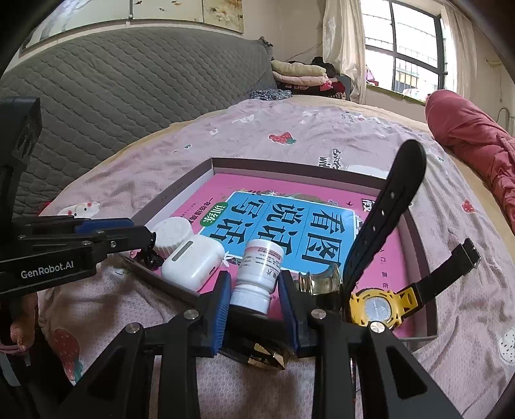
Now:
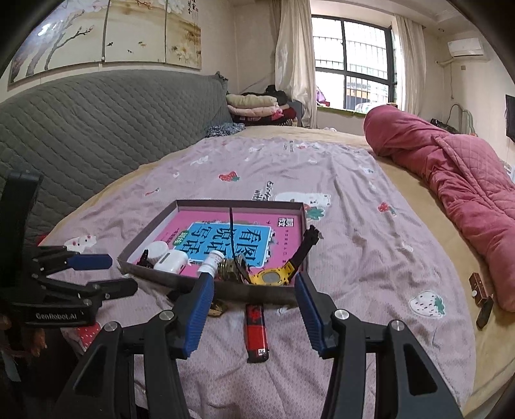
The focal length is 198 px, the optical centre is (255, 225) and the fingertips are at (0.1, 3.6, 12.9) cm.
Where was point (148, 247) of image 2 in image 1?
[160, 227]
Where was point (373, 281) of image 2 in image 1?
[472, 311]
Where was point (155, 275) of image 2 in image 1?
[162, 284]
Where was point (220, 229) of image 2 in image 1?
[278, 206]
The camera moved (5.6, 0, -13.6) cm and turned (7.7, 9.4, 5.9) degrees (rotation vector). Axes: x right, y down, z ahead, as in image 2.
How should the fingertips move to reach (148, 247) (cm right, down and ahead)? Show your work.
Same point in image 1: (160, 227)
Lens distortion: too large to triangulate
Depth ≈ 31.6 cm
Right of the camera ≈ -19.1 cm
Down from the camera ≈ 3.9 cm
From the fingertips = (right, down, depth) - fingertips = (-19.1, 3.9, 31.6) - (0.1, 3.6, 12.9) = (-19.2, 0.3, 18.7) cm
Between the fingers? no
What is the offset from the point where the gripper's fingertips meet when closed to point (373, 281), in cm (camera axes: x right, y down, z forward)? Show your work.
Same point in image 1: (472, 311)
Lens distortion: too large to triangulate
Depth ≈ 26.2 cm
Right of the camera ≈ 18.6 cm
Down from the camera ≈ 8.8 cm
From the fingertips = (right, down, depth) - fingertips = (18.6, 8.8, 26.2) - (0.1, 3.6, 12.9) = (18.5, 5.2, 13.3) cm
Between the fingers? no
